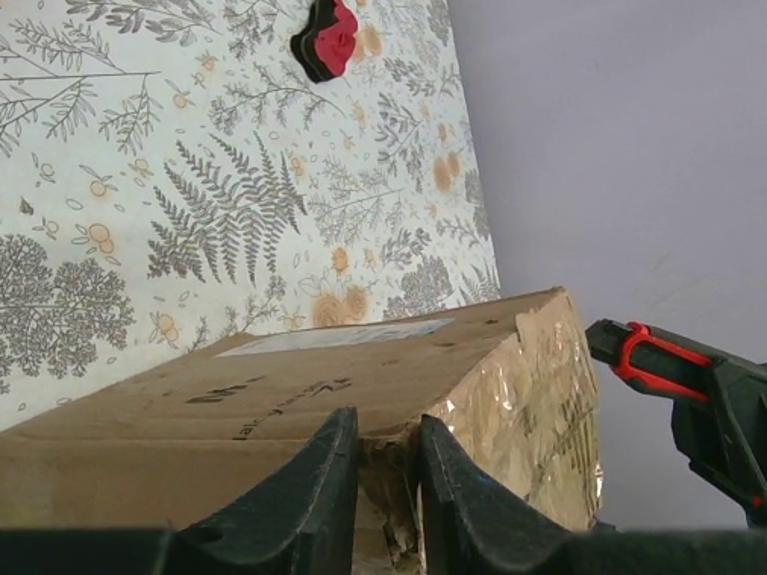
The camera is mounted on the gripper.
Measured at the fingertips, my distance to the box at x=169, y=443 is 8 centimeters.
